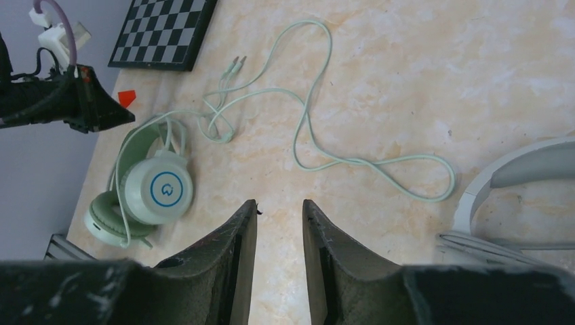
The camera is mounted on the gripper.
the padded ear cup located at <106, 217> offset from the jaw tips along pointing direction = 5.3 in
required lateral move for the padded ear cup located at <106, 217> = left
